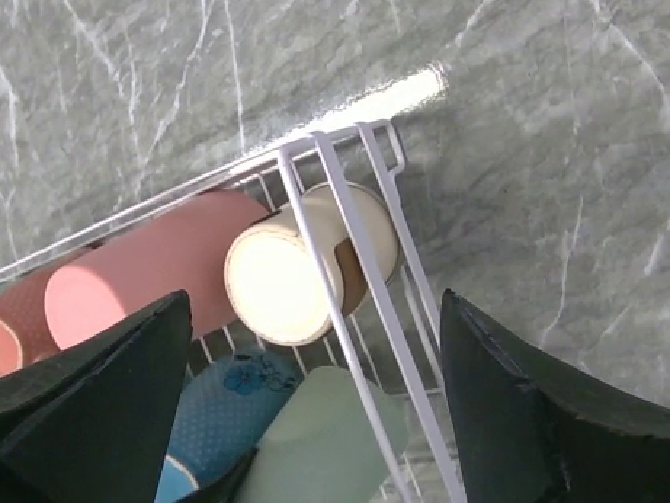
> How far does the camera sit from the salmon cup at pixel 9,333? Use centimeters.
The depth is 35.9 centimeters.
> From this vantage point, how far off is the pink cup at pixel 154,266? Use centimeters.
Estimated at 29.3 centimeters.
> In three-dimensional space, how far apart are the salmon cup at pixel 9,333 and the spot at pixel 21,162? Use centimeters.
roughly 23.9 centimeters
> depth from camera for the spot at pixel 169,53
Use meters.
0.427 meters or so.
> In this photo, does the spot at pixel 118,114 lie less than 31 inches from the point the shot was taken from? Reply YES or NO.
YES
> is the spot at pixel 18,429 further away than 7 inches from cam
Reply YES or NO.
NO
